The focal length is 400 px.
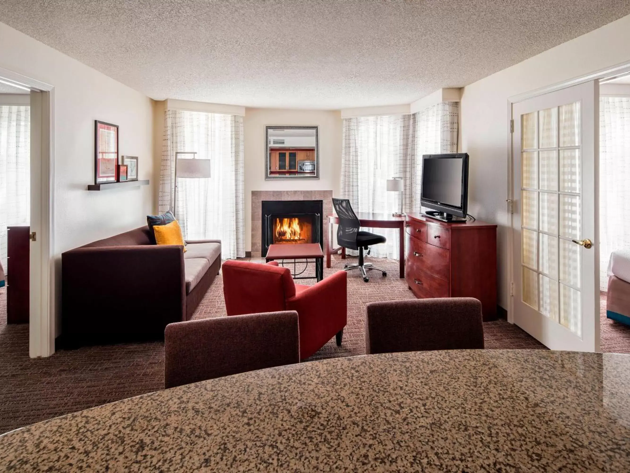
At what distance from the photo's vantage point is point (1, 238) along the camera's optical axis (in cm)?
542

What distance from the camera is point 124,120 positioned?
455 cm

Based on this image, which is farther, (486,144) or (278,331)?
(486,144)

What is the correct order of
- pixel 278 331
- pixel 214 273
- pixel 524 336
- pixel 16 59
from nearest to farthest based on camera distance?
pixel 278 331, pixel 16 59, pixel 524 336, pixel 214 273

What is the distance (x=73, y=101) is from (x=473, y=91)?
3930 millimetres

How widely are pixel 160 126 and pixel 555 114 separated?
4860 mm

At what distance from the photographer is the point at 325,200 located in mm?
6580

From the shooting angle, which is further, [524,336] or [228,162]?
[228,162]

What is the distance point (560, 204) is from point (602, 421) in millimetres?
2646

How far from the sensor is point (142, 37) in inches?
117

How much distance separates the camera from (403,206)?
20.1 ft

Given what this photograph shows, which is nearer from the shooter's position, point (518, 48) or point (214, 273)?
point (518, 48)

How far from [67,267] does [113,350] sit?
2.42 feet

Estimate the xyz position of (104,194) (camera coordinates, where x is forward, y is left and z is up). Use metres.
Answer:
(4.07, 2.14, 0.43)

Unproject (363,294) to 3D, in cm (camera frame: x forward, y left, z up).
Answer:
(455, -56, -66)

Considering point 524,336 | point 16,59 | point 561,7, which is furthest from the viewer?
point 524,336

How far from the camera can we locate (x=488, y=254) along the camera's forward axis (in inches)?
145

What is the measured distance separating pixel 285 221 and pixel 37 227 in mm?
3961

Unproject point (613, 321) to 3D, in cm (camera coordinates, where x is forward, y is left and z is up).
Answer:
(365, -278, -79)

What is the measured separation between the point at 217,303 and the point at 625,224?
4720 mm

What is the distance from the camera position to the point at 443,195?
13.8ft

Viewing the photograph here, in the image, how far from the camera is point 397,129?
611cm

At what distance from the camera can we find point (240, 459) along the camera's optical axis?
2.13 ft
